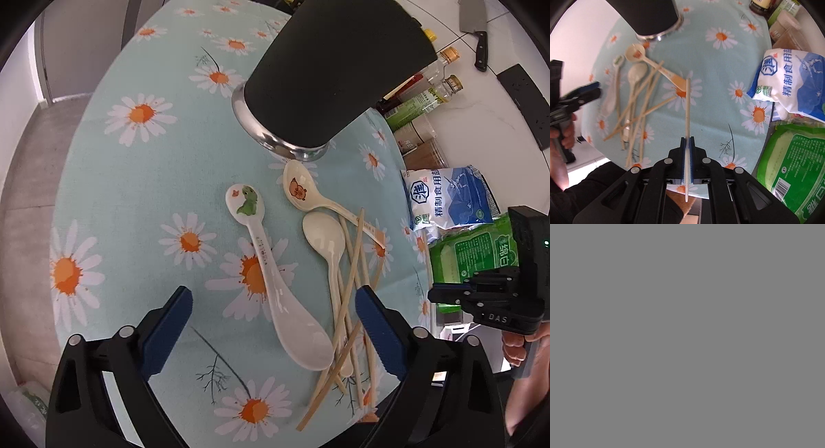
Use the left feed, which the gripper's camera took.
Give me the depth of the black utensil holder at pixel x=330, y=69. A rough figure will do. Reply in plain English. Estimated at 0.11 m.
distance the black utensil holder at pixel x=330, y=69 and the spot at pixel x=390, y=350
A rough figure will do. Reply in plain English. Close to 0.16 m.
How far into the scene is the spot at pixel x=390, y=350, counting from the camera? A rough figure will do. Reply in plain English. It's 0.07 m away.
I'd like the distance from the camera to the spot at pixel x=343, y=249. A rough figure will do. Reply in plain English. Depth: 0.18 m.
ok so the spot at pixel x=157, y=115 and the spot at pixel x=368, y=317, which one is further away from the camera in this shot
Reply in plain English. I think the spot at pixel x=157, y=115.
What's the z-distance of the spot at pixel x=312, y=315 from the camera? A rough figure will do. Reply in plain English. Its depth is about 0.16 m.
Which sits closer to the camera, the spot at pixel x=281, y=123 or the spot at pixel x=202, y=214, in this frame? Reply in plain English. Pretty sure it's the spot at pixel x=202, y=214.
